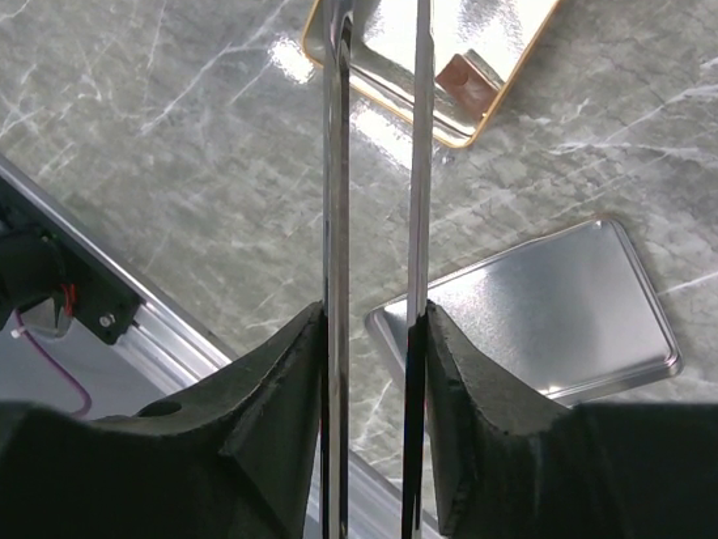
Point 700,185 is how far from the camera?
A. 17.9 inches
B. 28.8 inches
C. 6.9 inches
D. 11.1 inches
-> D
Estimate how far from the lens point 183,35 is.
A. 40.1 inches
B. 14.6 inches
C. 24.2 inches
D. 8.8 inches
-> B
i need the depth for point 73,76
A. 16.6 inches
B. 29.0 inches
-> A
